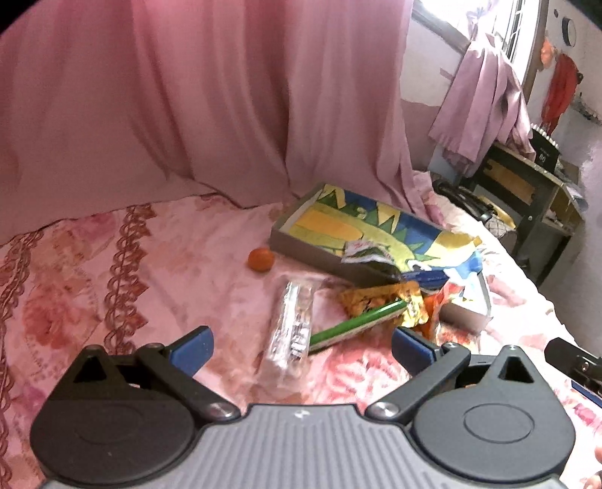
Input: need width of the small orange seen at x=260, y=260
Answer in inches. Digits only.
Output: 1.4
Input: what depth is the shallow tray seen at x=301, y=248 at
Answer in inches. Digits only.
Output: 15.6
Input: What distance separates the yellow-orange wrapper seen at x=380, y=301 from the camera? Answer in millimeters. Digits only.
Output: 343
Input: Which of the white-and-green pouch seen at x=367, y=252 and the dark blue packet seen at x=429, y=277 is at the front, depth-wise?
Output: white-and-green pouch
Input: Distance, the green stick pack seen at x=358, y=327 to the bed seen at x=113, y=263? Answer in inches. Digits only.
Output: 12.1
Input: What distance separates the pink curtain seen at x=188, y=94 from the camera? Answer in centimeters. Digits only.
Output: 38.7
